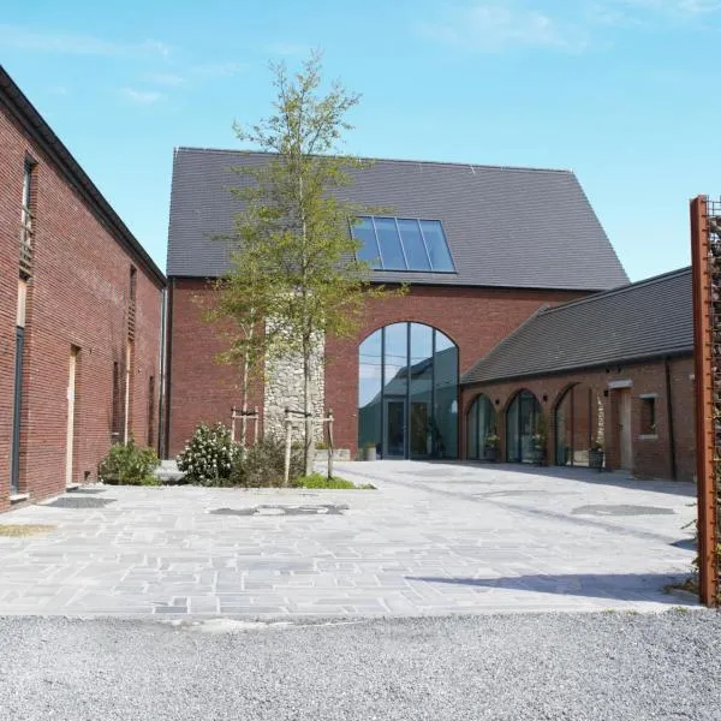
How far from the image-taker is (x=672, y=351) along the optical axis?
18312 millimetres

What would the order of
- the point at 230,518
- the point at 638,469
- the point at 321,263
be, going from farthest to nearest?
the point at 638,469, the point at 321,263, the point at 230,518

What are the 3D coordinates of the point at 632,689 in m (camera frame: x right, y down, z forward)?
(1.21, 1.46, 3.94)

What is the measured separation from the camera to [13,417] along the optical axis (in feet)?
37.6

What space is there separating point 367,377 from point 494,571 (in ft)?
72.3

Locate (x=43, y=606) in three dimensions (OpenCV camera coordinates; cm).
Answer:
(-198, 154, 556)

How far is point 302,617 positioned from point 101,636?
1211mm

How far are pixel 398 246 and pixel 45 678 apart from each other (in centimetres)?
2646

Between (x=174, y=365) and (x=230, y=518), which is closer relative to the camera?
(x=230, y=518)

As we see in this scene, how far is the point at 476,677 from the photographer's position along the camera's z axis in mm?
4098

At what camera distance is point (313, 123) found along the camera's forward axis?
16.4 m

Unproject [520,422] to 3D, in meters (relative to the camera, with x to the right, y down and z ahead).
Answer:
(4.76, 1.84, 26.34)

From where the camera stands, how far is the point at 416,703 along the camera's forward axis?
146 inches

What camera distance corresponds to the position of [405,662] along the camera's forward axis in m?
4.34

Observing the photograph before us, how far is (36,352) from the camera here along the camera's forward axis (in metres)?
12.1

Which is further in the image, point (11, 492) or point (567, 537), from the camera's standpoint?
point (11, 492)

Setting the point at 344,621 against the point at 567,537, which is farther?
the point at 567,537

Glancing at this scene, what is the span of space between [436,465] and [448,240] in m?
8.94

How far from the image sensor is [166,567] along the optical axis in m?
7.12

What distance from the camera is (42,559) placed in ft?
24.1

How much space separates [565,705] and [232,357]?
14.3m

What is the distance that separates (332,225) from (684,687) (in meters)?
13.4

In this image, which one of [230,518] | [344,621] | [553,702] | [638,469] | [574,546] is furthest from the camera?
[638,469]
